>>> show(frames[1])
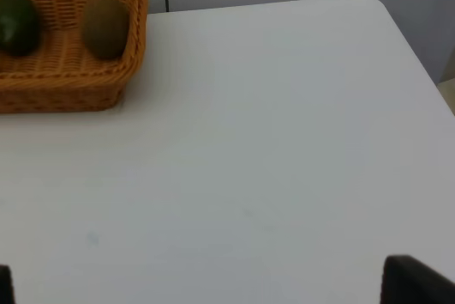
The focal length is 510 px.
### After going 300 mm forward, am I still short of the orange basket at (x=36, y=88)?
yep

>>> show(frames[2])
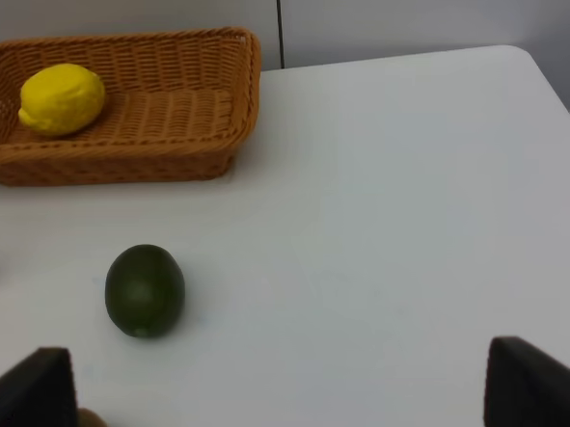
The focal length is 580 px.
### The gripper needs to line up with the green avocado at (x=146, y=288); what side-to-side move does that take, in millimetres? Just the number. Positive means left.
+84

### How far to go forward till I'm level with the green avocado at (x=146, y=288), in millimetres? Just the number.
263

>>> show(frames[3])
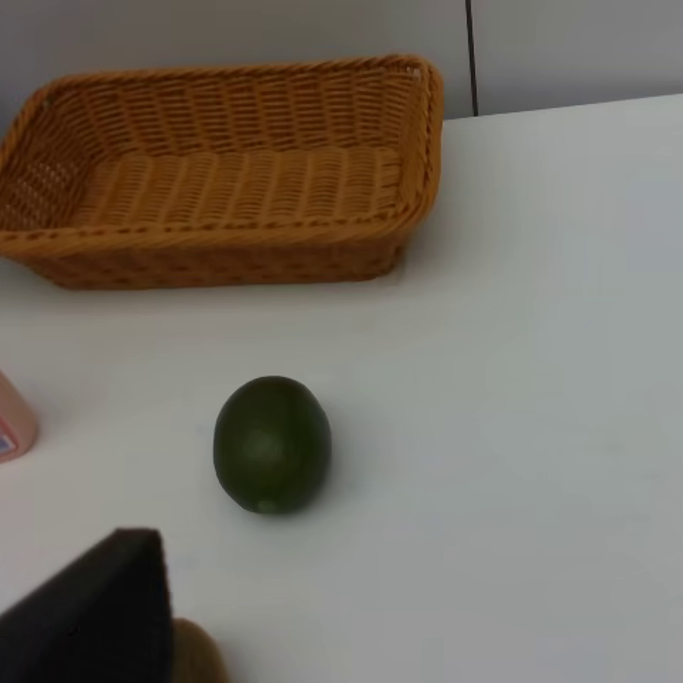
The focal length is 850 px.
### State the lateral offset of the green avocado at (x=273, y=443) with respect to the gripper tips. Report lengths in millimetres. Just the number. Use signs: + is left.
+83

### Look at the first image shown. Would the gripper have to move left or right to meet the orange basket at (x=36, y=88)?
left

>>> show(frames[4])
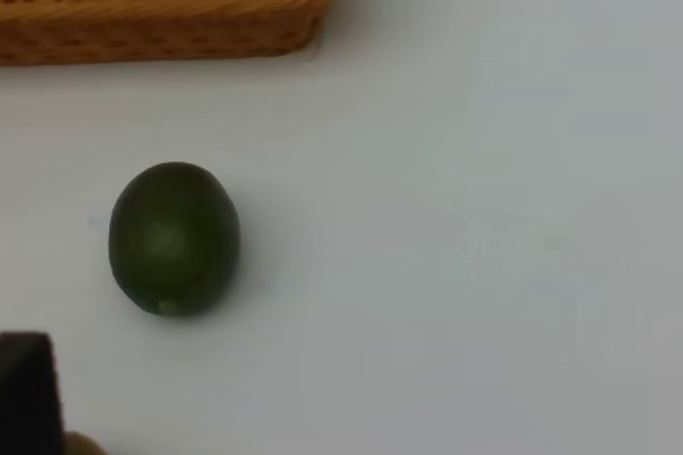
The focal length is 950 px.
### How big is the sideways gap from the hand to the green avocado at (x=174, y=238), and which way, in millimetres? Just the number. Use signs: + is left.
+84

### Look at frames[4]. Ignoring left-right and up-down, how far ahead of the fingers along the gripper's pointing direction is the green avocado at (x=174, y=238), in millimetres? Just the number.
261

